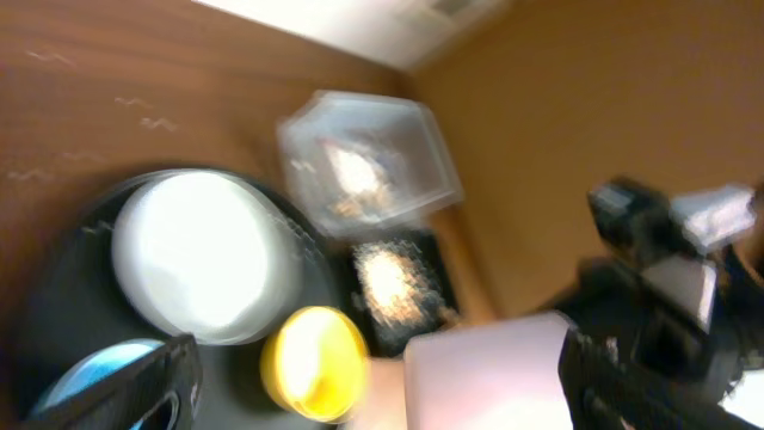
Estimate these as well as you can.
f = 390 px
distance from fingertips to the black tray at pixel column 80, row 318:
0.336m
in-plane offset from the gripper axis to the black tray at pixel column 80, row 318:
0.249m left, 0.143m down
